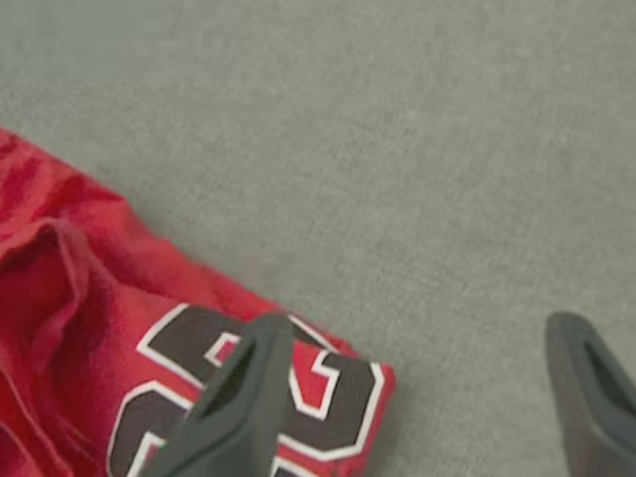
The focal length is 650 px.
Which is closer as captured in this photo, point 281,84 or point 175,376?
point 175,376

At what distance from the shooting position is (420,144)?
279 mm

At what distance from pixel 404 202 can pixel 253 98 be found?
0.309 ft

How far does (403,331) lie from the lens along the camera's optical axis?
0.241 metres

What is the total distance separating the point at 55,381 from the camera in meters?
0.225

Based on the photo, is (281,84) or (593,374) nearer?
(593,374)

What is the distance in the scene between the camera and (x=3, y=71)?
1.187ft

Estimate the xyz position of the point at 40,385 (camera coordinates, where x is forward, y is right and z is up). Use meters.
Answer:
(0.218, -0.089, -0.048)

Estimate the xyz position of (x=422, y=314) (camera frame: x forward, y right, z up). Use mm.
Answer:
(243, 40, -29)

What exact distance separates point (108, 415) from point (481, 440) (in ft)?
0.416

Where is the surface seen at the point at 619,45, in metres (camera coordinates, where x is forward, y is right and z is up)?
(0.285, 0.138, 0.089)

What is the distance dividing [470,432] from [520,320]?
0.046 m

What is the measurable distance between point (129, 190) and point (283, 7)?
4.81 inches

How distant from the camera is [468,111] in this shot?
0.283m

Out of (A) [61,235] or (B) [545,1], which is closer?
(A) [61,235]

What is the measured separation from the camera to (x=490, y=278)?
0.243 m

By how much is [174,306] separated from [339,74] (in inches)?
5.54

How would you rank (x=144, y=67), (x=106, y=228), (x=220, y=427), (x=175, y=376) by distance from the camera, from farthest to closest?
1. (x=144, y=67)
2. (x=106, y=228)
3. (x=175, y=376)
4. (x=220, y=427)

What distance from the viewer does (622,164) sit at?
0.253m

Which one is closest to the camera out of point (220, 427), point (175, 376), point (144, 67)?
point (220, 427)

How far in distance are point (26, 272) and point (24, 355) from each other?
0.027m

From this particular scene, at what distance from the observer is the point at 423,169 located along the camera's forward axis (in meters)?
0.272

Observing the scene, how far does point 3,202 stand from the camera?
266 millimetres
